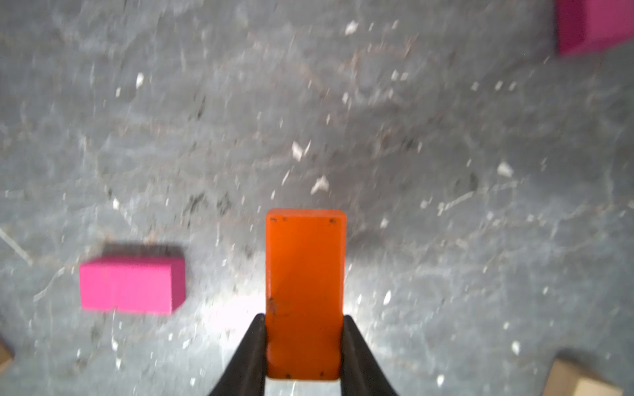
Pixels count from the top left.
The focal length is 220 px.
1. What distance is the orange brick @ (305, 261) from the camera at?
Approximately 0.081 metres.
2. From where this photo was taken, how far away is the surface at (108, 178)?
Approximately 0.149 metres.
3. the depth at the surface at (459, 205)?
Approximately 0.137 metres.
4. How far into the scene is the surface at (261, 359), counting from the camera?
Approximately 0.079 metres.
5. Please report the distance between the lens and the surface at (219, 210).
Approximately 0.146 metres.
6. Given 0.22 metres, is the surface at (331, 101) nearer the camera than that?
Yes.
